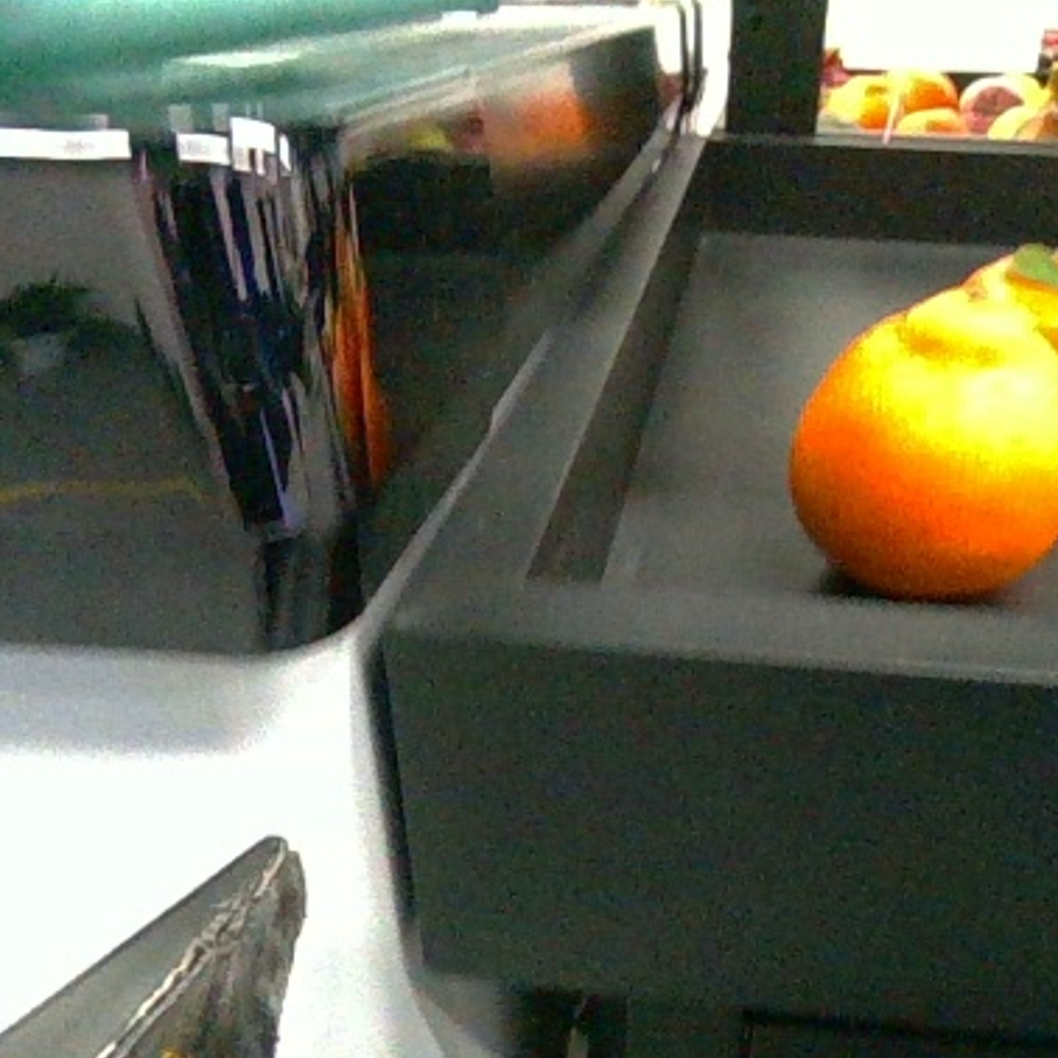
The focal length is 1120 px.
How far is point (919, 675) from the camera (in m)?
0.20
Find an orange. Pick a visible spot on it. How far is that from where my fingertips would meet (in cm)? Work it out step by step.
Where the fingertips would meet: at (743, 884), depth ≈ 10.2 cm
Orange: at (936, 454), depth ≈ 30.2 cm
Forward = object depth - fingertip depth = 30.2 - 10.2 = 20.0 cm
Right of the fingertips ≈ 7.0 cm
Down from the fingertips ≈ -7.4 cm
Straight-line distance = √(forward² + right² + down²) = √(20.0² + 7.0² + (-7.4)²) = 22.4 cm
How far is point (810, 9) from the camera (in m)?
0.87
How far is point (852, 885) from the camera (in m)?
0.22
